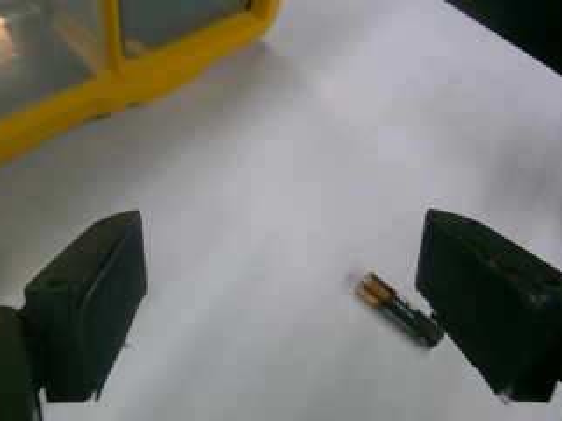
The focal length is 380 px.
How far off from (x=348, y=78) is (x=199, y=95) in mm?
128

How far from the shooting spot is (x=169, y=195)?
8.33 inches

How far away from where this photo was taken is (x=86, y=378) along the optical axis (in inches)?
2.51

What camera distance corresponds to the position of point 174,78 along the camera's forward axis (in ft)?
0.787

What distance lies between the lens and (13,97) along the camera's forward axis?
0.171 metres

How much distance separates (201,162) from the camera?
0.230 metres

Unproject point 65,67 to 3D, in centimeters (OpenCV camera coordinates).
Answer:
(-11.1, -7.4, 18.5)

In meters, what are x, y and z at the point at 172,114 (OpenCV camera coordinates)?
(-0.070, -0.062, 0.240)

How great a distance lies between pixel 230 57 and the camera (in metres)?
0.284

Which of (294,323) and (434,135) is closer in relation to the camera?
(294,323)

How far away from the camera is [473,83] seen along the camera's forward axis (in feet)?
1.197

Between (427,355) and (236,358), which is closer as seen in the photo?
(236,358)

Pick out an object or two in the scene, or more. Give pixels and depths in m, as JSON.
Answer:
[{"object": "battery", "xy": [399, 309], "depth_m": 0.210}]

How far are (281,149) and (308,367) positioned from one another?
13.5cm

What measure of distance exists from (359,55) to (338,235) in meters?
0.181

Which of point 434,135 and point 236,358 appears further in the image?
point 434,135

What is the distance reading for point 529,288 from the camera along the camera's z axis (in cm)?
6.9

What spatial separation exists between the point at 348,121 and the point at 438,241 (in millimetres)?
210
